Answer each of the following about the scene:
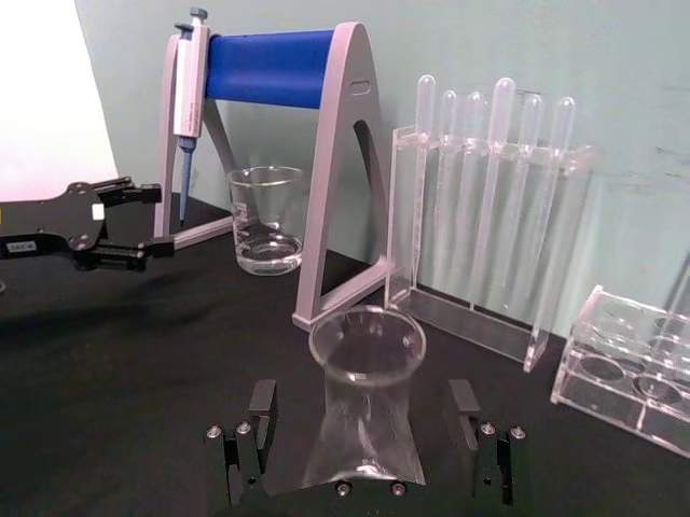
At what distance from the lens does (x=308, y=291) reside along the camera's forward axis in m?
0.405

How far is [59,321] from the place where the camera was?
0.431 m

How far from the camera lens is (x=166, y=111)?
0.520 metres

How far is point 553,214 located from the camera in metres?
0.374

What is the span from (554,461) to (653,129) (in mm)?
247

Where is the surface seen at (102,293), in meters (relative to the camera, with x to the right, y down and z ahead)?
(-0.273, 0.040, 0.481)

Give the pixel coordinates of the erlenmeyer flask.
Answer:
(367, 404)

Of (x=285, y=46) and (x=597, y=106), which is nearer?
(x=597, y=106)

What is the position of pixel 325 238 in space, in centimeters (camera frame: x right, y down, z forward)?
(-1.6, -1.9, 39.5)

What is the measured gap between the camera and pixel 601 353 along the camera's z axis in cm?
36.1

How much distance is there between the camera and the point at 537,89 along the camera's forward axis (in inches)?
13.77

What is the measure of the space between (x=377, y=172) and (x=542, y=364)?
0.776 feet

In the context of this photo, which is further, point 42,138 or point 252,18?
point 42,138

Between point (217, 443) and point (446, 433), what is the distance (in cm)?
21.7

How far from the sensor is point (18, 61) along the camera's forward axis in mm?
835

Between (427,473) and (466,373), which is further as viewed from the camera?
(466,373)

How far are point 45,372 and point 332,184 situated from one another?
29.7cm

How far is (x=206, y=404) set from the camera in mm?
329
